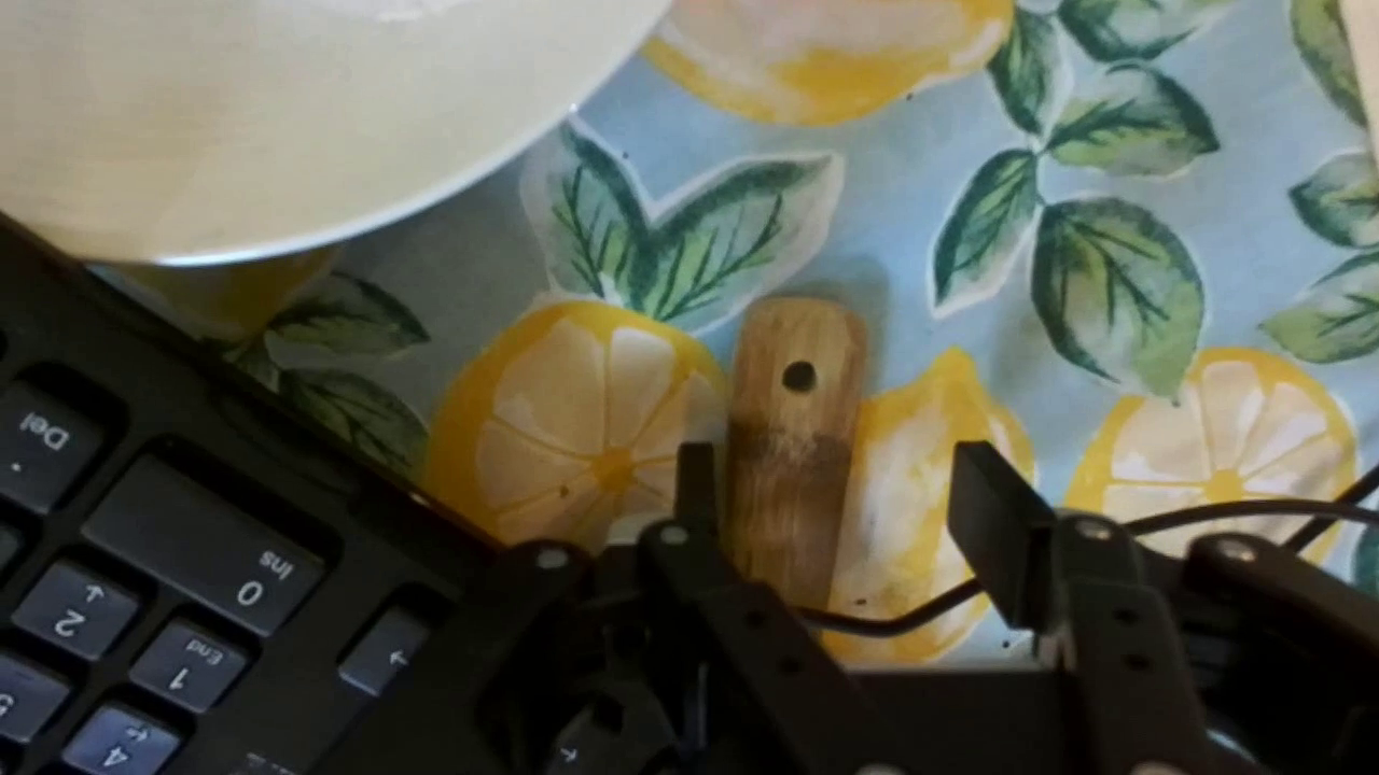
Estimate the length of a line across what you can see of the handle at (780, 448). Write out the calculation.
True span ≈ 2.6 cm
Edges: (729, 441), (850, 458)
Span in the image = √((850 − 729)² + (458 − 441)²) = 122 px
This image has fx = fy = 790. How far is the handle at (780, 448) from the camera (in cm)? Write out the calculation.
Distance = focal length × true span ÷ span in the image = 790 × 2.6 ÷ 122 = 16.8 cm
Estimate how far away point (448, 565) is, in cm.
13.7
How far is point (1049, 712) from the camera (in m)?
0.09
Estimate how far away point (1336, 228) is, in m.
0.17
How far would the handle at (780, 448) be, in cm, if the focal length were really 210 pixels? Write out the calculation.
Distance = focal length × true span ÷ span in the image = 210 × 2.6 ÷ 122 = 4.5 cm
